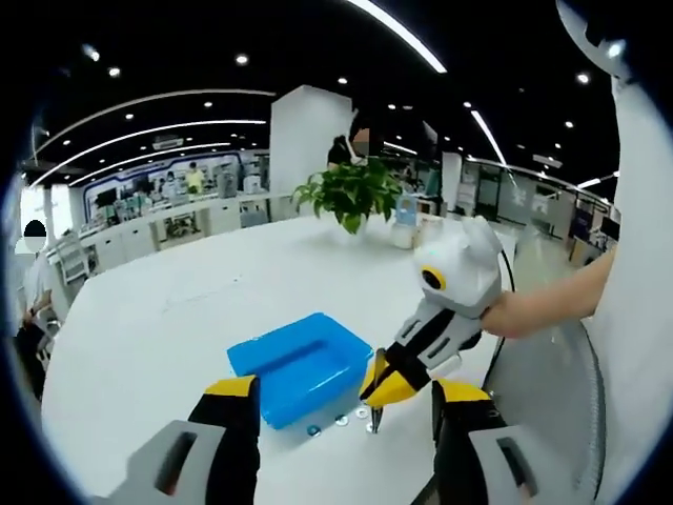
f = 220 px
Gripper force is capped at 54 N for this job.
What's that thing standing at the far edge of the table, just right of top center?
A leafy green plant
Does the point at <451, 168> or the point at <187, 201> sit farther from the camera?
the point at <451, 168>
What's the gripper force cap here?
54 N
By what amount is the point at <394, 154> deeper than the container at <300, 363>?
4.06 metres
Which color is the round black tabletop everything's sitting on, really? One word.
White
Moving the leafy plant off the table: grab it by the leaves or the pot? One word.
Pot
